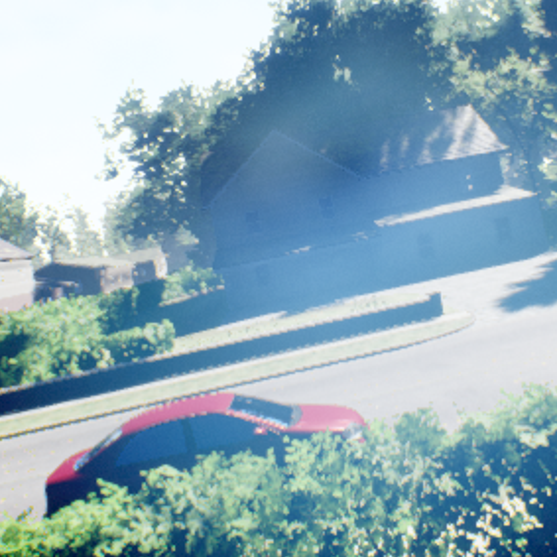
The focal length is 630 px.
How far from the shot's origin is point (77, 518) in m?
6.97

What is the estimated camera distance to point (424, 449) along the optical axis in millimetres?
6328

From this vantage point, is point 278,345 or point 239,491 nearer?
point 239,491

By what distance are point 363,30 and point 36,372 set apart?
140ft

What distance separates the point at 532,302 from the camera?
2151cm

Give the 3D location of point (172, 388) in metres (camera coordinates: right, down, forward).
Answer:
(-3.09, 3.13, 20.59)

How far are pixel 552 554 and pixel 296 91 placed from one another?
181 feet

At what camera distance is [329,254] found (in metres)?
42.6

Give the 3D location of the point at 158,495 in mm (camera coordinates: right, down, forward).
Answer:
(-1193, 2171, 7284)

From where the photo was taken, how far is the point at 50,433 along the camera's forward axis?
18.8 meters

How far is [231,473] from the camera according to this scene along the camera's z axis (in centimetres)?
660

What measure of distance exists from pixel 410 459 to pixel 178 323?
34717mm

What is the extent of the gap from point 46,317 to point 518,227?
2677 cm

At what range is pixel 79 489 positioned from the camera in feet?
32.9

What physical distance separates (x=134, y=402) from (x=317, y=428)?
10.9 meters

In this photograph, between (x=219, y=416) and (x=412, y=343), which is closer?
(x=219, y=416)

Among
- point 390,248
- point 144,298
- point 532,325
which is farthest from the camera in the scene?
point 144,298

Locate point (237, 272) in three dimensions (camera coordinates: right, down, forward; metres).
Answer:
(-2.49, -0.73, 42.72)

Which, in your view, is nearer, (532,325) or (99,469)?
(99,469)

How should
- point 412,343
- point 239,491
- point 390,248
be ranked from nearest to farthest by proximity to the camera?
point 239,491
point 412,343
point 390,248

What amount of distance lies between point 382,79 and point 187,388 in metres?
40.3

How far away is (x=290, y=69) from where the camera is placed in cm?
5645

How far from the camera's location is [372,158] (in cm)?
4332
